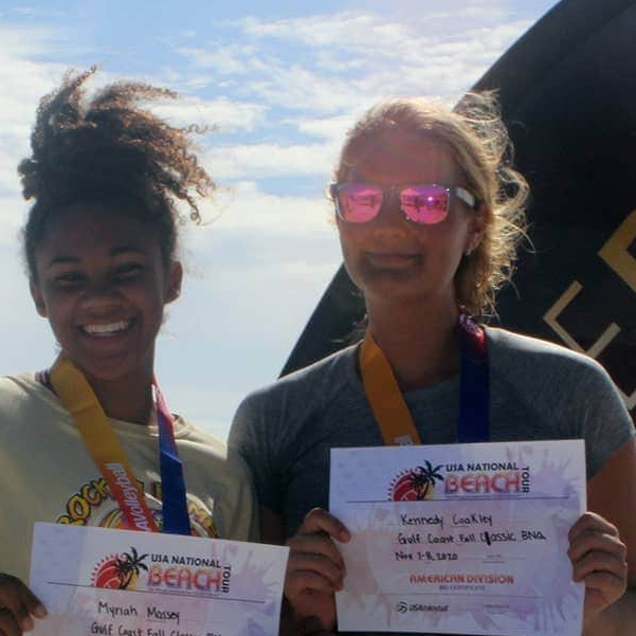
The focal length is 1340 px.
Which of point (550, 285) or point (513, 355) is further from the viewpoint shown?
point (550, 285)

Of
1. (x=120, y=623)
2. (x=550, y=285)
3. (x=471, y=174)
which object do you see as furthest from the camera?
(x=550, y=285)

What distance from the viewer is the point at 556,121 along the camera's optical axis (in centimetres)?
410

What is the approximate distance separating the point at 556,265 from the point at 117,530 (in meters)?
2.43

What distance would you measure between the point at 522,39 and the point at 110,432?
257cm

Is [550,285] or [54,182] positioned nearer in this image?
[54,182]

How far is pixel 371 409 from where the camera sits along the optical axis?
210cm

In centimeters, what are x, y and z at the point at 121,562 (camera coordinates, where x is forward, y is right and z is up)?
(183, -27, -34)

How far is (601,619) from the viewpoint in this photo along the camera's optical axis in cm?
195

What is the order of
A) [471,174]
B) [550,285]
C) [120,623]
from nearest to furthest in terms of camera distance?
[120,623], [471,174], [550,285]

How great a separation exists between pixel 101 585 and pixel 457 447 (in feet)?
1.79

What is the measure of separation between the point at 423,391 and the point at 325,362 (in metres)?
0.21

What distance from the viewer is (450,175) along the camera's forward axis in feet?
7.11

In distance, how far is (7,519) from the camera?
1876 mm

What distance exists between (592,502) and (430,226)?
1.63ft

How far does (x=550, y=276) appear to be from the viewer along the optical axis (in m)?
3.99

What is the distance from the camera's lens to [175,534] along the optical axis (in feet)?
6.04

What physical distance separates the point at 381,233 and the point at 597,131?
7.05 ft

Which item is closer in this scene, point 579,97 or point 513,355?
point 513,355

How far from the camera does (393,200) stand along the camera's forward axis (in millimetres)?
2129

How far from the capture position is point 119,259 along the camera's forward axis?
6.87 ft

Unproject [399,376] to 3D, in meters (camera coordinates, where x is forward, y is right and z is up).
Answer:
(2.17, 0.13, -0.09)

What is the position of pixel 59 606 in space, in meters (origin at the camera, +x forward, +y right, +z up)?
(1.82, -0.35, -0.40)
